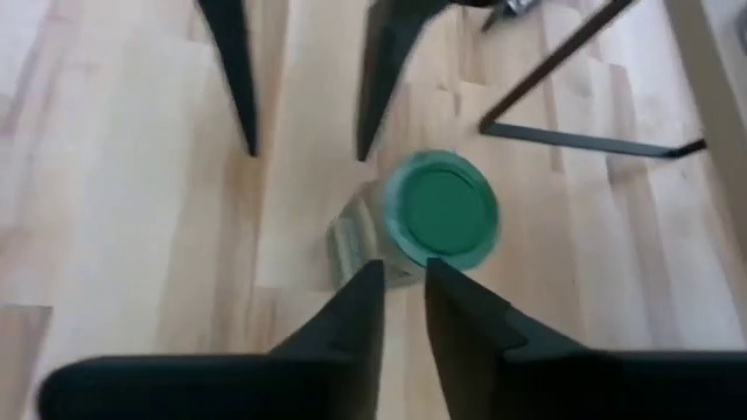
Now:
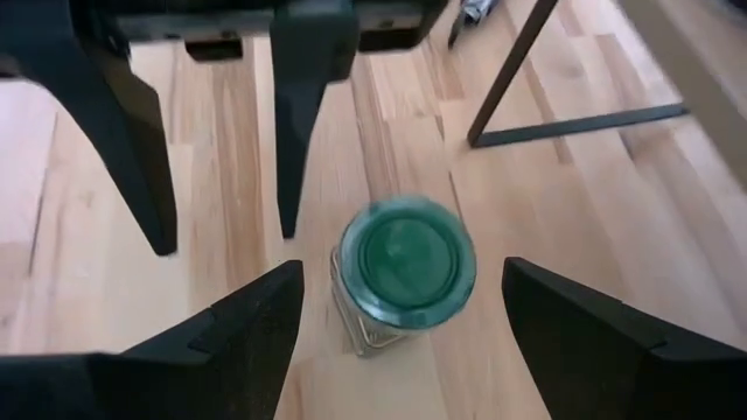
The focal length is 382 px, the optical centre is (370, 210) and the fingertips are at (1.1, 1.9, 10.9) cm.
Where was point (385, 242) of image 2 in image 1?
[427, 189]
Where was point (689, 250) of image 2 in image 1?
[633, 273]
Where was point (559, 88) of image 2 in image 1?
[568, 102]
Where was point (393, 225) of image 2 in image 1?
[438, 176]
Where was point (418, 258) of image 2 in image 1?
[455, 211]
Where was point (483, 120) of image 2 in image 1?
[498, 111]
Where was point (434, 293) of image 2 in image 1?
[461, 246]
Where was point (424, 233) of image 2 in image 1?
[464, 191]
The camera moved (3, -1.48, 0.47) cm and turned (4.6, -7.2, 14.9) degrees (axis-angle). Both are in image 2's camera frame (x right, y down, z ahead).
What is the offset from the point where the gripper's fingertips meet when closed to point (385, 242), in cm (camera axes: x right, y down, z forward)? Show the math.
Match in image 1: (427, 189)
Lens distortion: small
Without the rotation = (427, 189) rotated by (-4.6, 7.2, -14.9) degrees = (473, 199)
Shift in x = 473 − 385 = 88 px
Pixels from centre = 473 − 370 = 103 px
Depth = (focal length × move right − pixels from centre × move ahead) / shift = (382 × 3 − 103 × 0.47) / 88 = (1146 − 48.41) / 88 = 1097.59 / 88 = 12.5 cm
Right of the camera = (x − centre x) × depth / focal length = (385 − 370) × 12.5 / 382 = 0.5 cm
Down from the camera = (y − centre y) × depth / focal length = (242 − 210) × 12.5 / 382 = 1.0 cm
Offset = (right, down, depth) − fingertips = (0.5, 1.0, 12.5) − (1.1, 1.9, 10.9) = (-0.6, -0.9, 1.6) cm
Would closing now pinch that exact spot? no
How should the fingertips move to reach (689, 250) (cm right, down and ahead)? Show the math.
Match in image 1: (633, 273)
Lens distortion: small
Without the rotation = (633, 273) rotated by (-4.6, 7.2, -14.9) degrees = (727, 228)
Shift in x = 727 − 689 = 38 px
Pixels from centre = 727 − 370 = 357 px
Depth = (focal length × move right − pixels from centre × move ahead) / shift = (382 × 3 − 357 × 0.47) / 38 = (1146 − 167.79) / 38 = 978.21 / 38 = 25.7 cm
Right of the camera ≈ 21.8 cm
Down from the camera ≈ 2.7 cm
Offset = (right, down, depth) − fingertips = (21.8, 2.7, 25.7) − (1.1, 1.9, 10.9) = (20.7, 0.8, 14.8) cm
Would closing now pinch that exact spot? no
